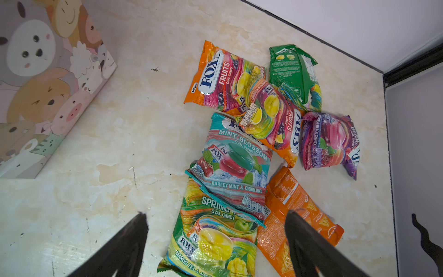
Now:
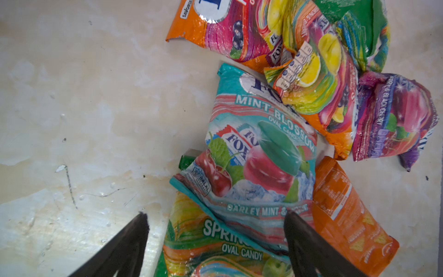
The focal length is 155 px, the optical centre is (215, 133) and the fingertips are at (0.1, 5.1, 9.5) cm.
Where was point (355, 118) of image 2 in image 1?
[293, 140]
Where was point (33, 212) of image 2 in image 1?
[117, 189]
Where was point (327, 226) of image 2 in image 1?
[280, 208]
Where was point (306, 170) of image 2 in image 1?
[258, 169]
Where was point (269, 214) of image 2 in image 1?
[233, 187]
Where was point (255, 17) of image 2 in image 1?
[229, 90]
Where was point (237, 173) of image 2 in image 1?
[216, 166]
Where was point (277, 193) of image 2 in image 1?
[238, 178]
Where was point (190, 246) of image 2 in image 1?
[194, 208]
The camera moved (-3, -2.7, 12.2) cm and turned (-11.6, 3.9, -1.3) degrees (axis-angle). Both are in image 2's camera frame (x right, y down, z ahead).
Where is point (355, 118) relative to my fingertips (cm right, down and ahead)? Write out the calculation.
Same point in image 1: (293, 140)
Lens distortion: small
Corrected for the turn = (293, 140) rotated by (11.6, -3.9, 1.3) degrees = (281, 110)
Parallax in x = 281 − 355 = -74 px
Pixels from centre = 281 − 215 = 66 px
Depth = (focal length × move right − pixels from centre × move ahead) ÷ parallax = (155 × (-3) − 66 × 12.2) ÷ (-74) = (-465 − 805.2) ÷ (-74) = -1270.2 ÷ (-74) = 17.2 cm
Right of the camera = (x − centre x) × depth ÷ focal length = (355 − 215) × 17.2 ÷ 155 = 15.5 cm
Down from the camera = (y − centre y) × depth ÷ focal length = (118 − 133) × 17.2 ÷ 155 = -1.7 cm
Offset = (right, down, depth) − fingertips = (15.5, -1.7, 17.2) − (0.1, 5.1, 9.5) = (15.4, -6.8, 7.7) cm
Between the fingers? no
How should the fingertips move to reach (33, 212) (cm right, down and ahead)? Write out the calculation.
Same point in image 1: (117, 189)
Lens distortion: small
Corrected for the turn = (117, 189) rotated by (11.6, -3.9, 1.3) degrees = (106, 155)
Parallax in x = 106 − 33 = 73 px
Pixels from centre = 106 − 215 = -109 px
Depth = (focal length × move right − pixels from centre × move ahead) ÷ parallax = (155 × (-3) − (-109) × 12.2) ÷ 73 = (-465 − (-1329.8)) ÷ 73 = 864.8 ÷ 73 = 11.8 cm
Right of the camera ≈ -13.9 cm
Down from the camera ≈ 5.6 cm
Offset = (right, down, depth) − fingertips = (-13.9, 5.6, 11.8) − (0.1, 5.1, 9.5) = (-14.0, 0.5, 2.3) cm
Between the fingers? no
